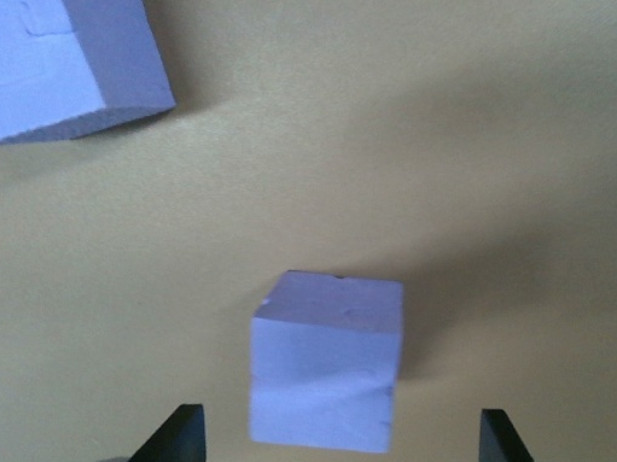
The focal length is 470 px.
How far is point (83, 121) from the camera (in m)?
0.18
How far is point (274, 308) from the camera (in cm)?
19.6
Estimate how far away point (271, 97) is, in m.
0.21
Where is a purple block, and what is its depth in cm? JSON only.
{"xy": [326, 332], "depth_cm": 18.6}
